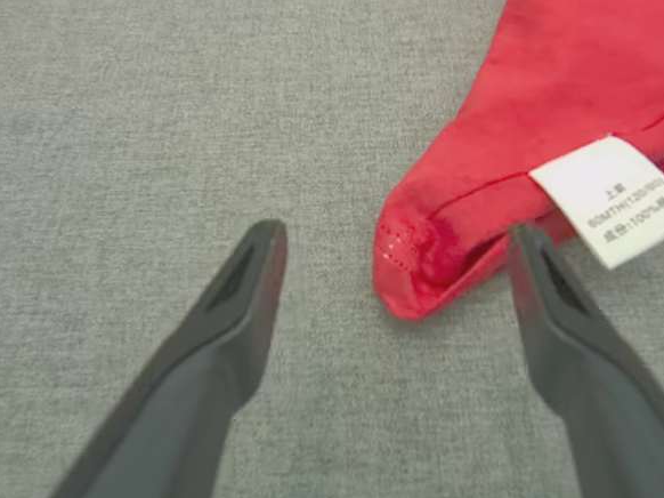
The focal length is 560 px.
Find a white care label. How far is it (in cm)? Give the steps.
Location: (614, 199)
Endpoints: (579, 148), (655, 246)
Span in the image = √((655 - 579)² + (246 - 148)²) = 124 px
True span ≈ 3.2 cm
Depth = focal length · true span / span in the image = 560 · 3.2 / 124 = 14.5 cm
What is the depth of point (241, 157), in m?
0.174
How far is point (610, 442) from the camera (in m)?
0.068
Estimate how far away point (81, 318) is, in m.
0.146
